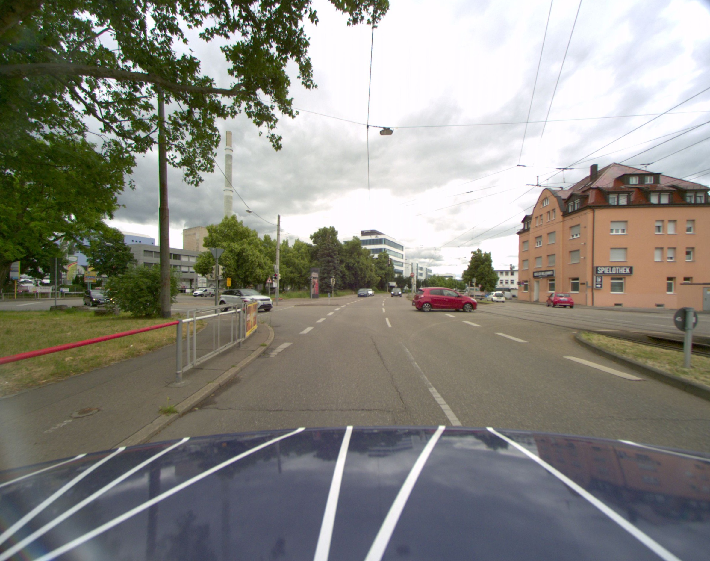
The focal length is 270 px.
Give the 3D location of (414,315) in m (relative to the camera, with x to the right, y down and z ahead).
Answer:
(3.34, 2.02, 15.48)

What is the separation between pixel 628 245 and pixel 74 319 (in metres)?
50.5

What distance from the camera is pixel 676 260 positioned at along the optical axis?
3227cm

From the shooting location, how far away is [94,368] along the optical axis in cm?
496

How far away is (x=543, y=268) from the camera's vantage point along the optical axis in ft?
134

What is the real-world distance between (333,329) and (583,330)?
9.64 meters

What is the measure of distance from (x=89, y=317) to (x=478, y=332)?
20.0 meters

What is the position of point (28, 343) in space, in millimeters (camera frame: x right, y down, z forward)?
(-8612, 1673, 6969)

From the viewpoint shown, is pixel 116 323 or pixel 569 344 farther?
pixel 116 323

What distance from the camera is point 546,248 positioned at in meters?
40.5

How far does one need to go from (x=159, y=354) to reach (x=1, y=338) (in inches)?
268

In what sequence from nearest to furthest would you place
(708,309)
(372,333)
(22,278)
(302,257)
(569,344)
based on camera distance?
(569,344) < (372,333) < (708,309) < (22,278) < (302,257)

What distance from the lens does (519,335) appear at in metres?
9.28

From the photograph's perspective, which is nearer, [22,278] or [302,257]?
[22,278]

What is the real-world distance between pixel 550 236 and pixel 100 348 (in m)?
48.5

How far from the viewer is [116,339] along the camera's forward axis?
25.1 feet

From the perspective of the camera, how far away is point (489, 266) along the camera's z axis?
73.3m

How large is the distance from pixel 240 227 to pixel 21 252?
1046 inches

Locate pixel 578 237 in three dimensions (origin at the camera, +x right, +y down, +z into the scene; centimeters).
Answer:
(2797, -538, 3488)

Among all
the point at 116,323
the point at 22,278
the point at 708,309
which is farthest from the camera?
the point at 22,278

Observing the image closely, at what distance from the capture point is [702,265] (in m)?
32.1

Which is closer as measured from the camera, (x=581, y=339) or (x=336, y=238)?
(x=581, y=339)

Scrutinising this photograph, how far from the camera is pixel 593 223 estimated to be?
33.0 meters
